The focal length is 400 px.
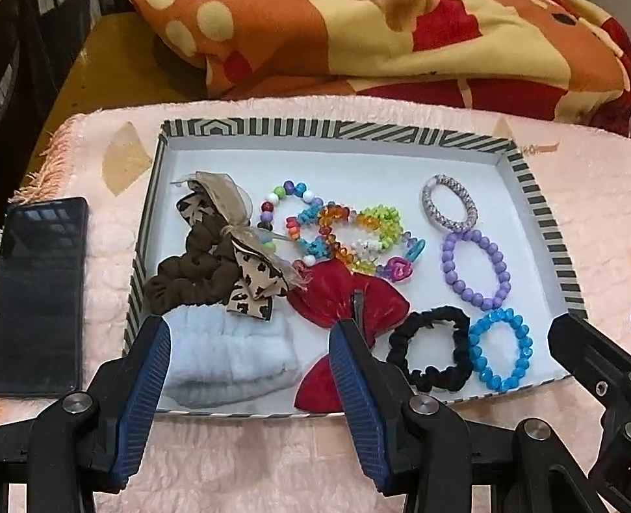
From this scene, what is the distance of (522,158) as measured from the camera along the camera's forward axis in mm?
334

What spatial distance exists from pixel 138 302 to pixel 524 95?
0.44m

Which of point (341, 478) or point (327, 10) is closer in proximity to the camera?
point (341, 478)

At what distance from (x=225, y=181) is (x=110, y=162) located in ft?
0.36

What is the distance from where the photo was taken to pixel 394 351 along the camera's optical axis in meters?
0.25

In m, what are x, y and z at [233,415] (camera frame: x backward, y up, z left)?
(-0.196, -0.084, 0.040)

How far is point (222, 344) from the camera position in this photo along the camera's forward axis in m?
0.21

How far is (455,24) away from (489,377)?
12.81 inches

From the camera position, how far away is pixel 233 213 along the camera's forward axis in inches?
10.37

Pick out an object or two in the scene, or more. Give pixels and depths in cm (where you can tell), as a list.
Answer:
- black phone (36,296): 22.9 cm
- red velvet bow (338,306): 25.8 cm
- grey-blue fabric band (227,361)
- striped tray (338,131): 32.2 cm

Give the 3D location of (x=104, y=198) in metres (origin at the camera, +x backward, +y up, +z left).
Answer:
(-0.285, 0.045, 0.167)

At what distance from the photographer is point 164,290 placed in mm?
233

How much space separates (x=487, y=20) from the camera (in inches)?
13.45

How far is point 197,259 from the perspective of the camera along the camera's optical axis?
0.25 m

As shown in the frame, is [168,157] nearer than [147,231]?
No

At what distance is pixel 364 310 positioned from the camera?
254mm

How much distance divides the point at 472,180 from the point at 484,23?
0.17 m

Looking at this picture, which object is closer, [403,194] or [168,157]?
[168,157]
